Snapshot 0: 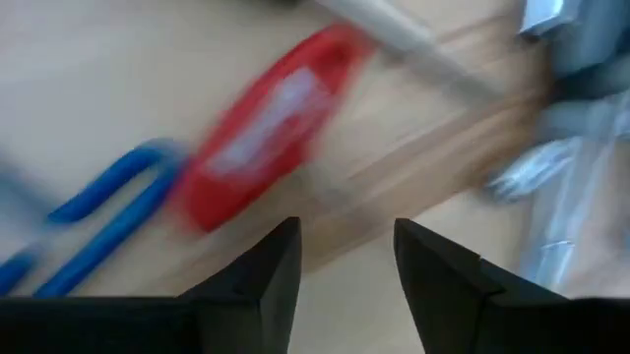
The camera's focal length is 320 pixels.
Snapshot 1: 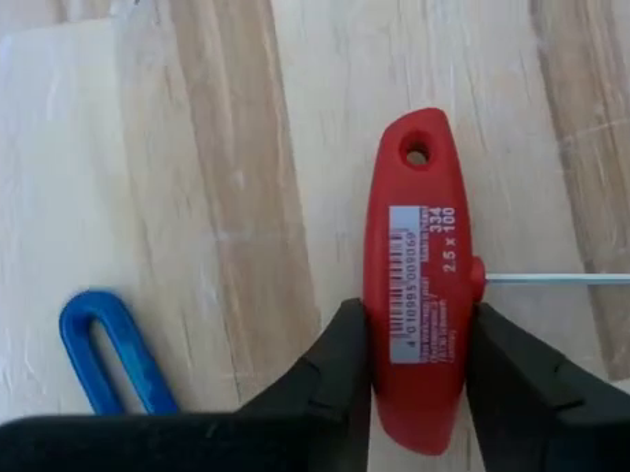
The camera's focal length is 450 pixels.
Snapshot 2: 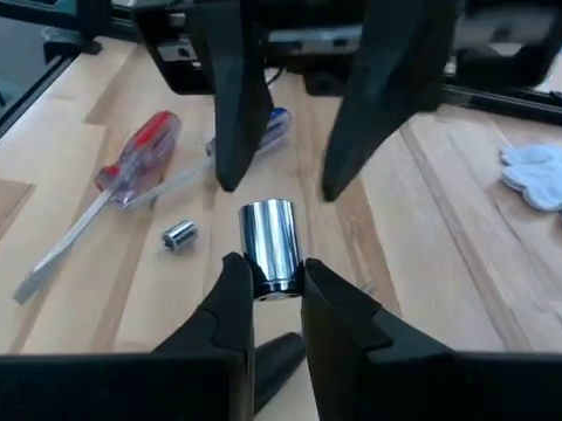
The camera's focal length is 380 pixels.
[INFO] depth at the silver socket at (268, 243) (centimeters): 10.3
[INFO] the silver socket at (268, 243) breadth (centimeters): 1.5
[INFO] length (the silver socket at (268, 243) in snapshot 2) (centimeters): 2.7
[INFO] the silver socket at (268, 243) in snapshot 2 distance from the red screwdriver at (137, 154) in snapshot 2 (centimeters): 21.3
